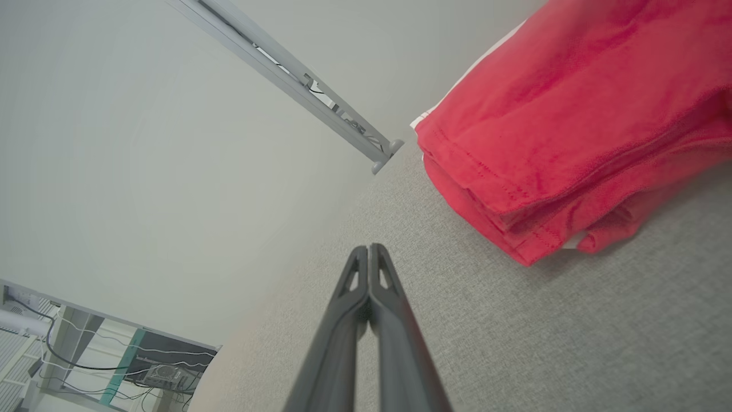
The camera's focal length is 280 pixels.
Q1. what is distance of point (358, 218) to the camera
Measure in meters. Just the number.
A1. 0.385

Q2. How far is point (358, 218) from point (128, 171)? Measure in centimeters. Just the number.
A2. 63.1

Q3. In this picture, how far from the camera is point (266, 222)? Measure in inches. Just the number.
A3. 31.4

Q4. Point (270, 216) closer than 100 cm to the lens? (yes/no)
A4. Yes

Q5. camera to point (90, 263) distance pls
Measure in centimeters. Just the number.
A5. 78.1

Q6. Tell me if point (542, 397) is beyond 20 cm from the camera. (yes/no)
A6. No

